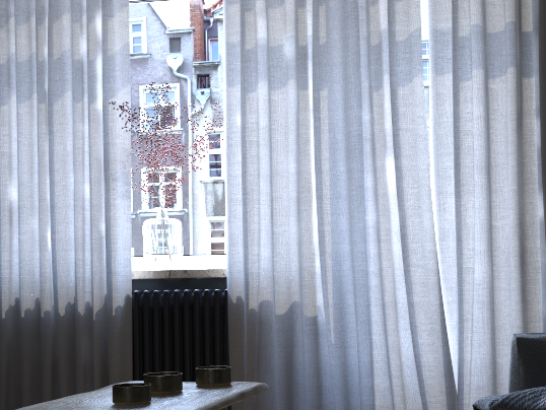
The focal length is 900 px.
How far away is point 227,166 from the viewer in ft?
12.9

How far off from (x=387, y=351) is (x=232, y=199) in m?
0.93

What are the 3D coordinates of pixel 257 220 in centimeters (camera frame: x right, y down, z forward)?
(-7, 7, 385)

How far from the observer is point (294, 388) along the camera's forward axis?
3.77 meters

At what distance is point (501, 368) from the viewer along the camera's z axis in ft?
11.7

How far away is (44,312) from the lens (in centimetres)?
402

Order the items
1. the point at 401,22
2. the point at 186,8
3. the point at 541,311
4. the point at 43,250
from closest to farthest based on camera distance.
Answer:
the point at 541,311 < the point at 401,22 < the point at 43,250 < the point at 186,8

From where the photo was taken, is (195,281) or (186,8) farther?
(186,8)

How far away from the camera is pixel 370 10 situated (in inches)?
149

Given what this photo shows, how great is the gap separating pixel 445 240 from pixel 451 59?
75cm

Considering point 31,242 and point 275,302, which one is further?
point 31,242

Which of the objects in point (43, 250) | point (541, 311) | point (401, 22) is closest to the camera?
point (541, 311)

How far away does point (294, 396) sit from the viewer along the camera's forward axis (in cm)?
377

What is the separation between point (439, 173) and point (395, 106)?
33 cm

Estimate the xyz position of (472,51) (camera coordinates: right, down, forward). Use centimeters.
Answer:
(83, -64, 375)

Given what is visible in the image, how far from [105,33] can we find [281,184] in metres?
1.04

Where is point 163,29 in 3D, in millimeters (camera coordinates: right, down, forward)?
(-521, -840, 4478)

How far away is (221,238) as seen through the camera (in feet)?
14.2

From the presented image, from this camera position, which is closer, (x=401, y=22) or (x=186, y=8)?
(x=401, y=22)

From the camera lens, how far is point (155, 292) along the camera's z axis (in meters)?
3.98

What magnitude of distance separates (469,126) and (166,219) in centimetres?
143

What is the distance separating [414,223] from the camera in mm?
3666

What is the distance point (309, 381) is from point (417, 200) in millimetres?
877
